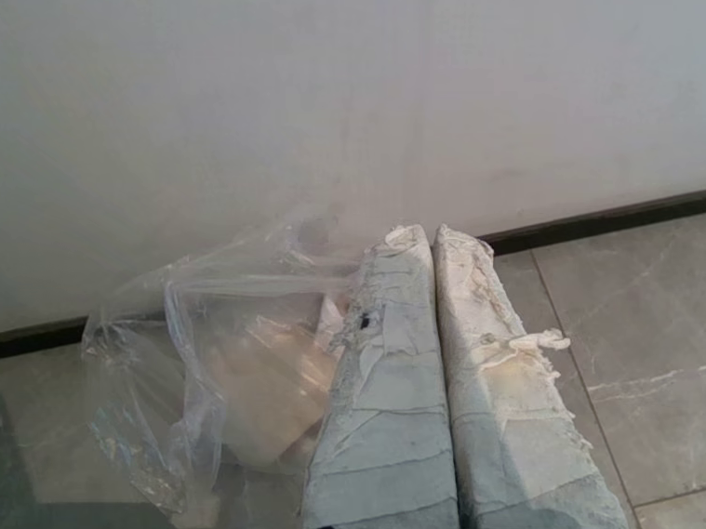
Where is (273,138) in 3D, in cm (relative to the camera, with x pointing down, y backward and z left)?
(-12.3, -59.7, 7.8)

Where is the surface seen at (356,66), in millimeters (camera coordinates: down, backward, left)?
(-176, -545, -3)

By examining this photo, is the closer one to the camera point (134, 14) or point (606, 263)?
point (134, 14)

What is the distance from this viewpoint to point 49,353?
821mm

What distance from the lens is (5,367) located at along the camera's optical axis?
0.816 metres

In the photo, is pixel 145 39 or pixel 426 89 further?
pixel 426 89

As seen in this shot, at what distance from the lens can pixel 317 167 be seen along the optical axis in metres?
0.644

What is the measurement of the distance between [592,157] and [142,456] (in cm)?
59.2

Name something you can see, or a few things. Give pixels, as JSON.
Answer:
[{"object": "trash bag", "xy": [217, 382]}]

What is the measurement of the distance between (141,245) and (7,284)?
166 millimetres

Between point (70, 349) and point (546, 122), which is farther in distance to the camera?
point (70, 349)

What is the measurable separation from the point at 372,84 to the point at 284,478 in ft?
1.500

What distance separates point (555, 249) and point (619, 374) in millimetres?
196

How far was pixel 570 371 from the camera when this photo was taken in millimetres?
757

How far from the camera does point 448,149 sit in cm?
66.2

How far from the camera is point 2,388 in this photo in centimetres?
80.0

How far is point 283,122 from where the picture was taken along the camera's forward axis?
1.907 feet

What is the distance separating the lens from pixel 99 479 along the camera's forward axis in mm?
729
